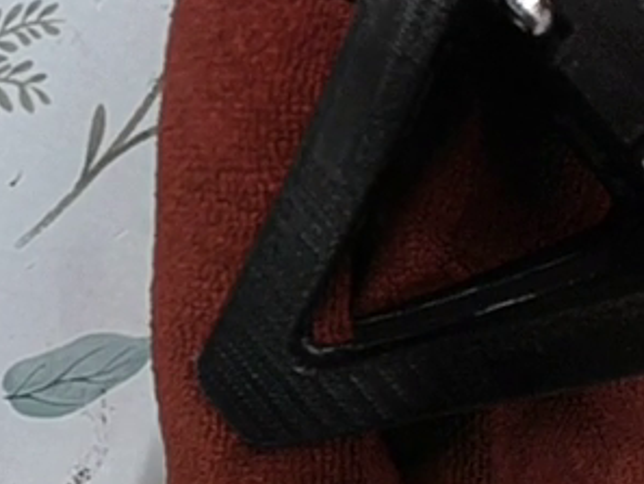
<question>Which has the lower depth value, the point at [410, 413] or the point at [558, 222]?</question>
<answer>the point at [410, 413]</answer>
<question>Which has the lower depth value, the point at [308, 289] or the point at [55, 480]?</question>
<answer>the point at [308, 289]</answer>
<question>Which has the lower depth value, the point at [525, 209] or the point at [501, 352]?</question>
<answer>the point at [501, 352]</answer>
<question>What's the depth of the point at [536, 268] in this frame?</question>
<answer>roughly 10.0 cm</answer>
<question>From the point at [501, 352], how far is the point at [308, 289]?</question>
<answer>roughly 2.5 cm</answer>
